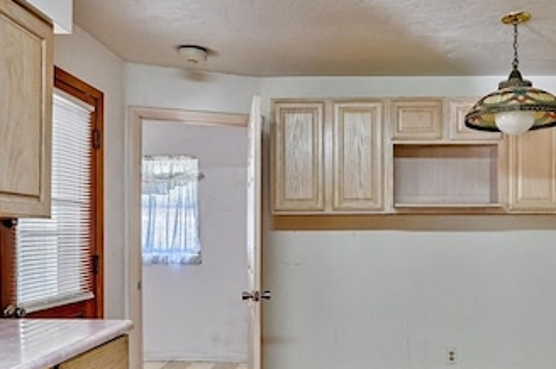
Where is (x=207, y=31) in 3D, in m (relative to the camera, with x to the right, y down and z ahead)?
(-0.37, -0.83, 3.14)

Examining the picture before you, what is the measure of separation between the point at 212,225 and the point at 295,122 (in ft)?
6.55

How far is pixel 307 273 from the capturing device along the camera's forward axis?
12.7 feet

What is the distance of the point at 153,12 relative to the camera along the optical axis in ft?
9.56

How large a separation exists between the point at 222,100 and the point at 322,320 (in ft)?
5.64

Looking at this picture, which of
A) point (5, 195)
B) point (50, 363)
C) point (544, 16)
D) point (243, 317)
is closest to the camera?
point (50, 363)

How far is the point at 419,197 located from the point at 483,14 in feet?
4.71

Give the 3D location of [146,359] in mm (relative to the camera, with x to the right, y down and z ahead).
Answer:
(-1263, 1723, 5334)

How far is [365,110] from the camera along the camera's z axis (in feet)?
11.8

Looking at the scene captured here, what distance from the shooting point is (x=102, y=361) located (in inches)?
77.4

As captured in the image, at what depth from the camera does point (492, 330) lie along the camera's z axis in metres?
3.65

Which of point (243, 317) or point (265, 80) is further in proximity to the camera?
point (243, 317)

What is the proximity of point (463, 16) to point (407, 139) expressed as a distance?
0.98m

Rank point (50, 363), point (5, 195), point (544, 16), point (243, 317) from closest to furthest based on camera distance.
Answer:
point (50, 363) < point (5, 195) < point (544, 16) < point (243, 317)

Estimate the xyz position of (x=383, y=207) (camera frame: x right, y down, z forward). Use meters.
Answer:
(0.71, 0.15, 3.53)

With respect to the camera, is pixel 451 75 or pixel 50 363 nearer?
pixel 50 363

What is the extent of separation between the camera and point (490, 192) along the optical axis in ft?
12.1

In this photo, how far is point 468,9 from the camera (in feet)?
8.79

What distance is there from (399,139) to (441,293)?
1.15 meters

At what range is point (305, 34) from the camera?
10.3ft

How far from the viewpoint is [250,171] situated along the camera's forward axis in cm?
344

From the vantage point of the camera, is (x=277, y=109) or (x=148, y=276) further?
(x=148, y=276)

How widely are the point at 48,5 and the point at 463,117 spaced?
2.47 m
